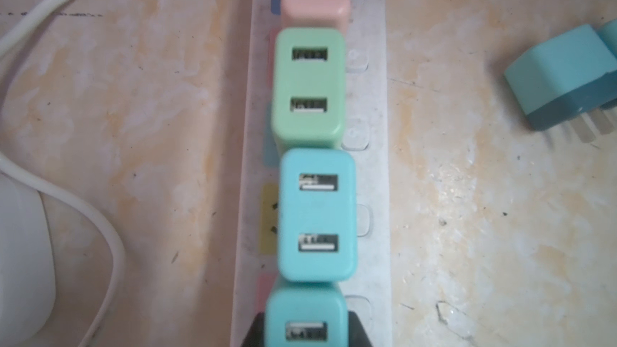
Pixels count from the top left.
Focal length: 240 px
Question: If a flash went off at the camera, which object would its light reach last, the teal-and-navy cube plug at (318, 223) or the long white power strip at (366, 290)? Answer in JSON.
Answer: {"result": "the long white power strip"}

Question: Looking from the bottom of the picture upward, is the teal-and-navy cube plug at (318, 223) seen earlier than the long white power strip at (366, 290)? Answer in JSON.
Answer: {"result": "no"}

